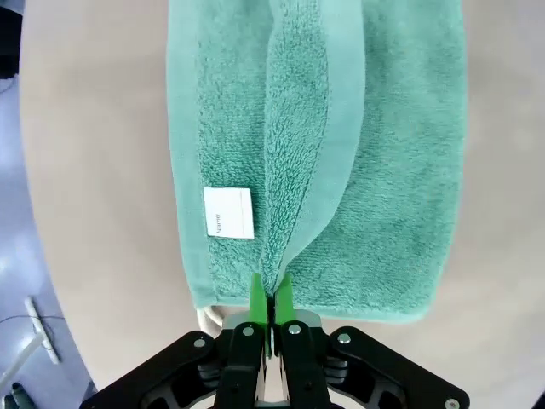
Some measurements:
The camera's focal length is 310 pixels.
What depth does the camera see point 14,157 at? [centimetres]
107.8 cm
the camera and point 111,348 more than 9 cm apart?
yes
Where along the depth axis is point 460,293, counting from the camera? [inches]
8.1 in
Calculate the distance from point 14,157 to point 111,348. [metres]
1.410 m
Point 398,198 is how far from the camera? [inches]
6.8 in
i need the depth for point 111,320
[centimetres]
22.0 cm
